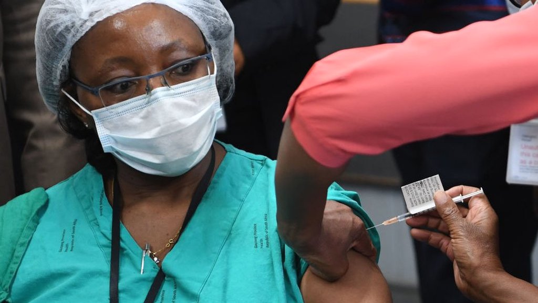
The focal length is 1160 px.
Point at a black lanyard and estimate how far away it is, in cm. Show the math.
Position in the image: (116, 233)
Edge pixels: (110, 294), (214, 149)
Size in pixels = sqrt((214 - 110)^2 + (294 - 149)^2) = 178 px
Real size ≈ 18.4 cm
Distance = focal length * real size / size in pixels = 1160 * 18.4 / 178 = 119.9 cm
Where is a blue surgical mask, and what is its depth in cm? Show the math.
Position in the image: (161, 127)
Edge pixels: (101, 141), (220, 113)
Size in pixels = sqrt((220 - 101)^2 + (141 - 113)^2) = 122 px
Real size ≈ 12.4 cm
Distance = focal length * real size / size in pixels = 1160 * 12.4 / 122 = 117.9 cm
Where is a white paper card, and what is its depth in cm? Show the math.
Position in the image: (421, 194)
Edge pixels: (407, 206), (440, 178)
Size in pixels = sqrt((440 - 407)^2 + (206 - 178)^2) = 43 px
Real size ≈ 4.3 cm
Distance = focal length * real size / size in pixels = 1160 * 4.3 / 43 = 116.0 cm
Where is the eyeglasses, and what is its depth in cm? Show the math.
Position in the image: (143, 87)
Edge pixels: (80, 86), (211, 59)
Size in pixels = sqrt((211 - 80)^2 + (86 - 59)^2) = 134 px
Real size ≈ 13.7 cm
Distance = focal length * real size / size in pixels = 1160 * 13.7 / 134 = 118.6 cm
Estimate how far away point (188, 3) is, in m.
1.195
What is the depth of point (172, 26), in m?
1.175
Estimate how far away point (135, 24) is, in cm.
116.4
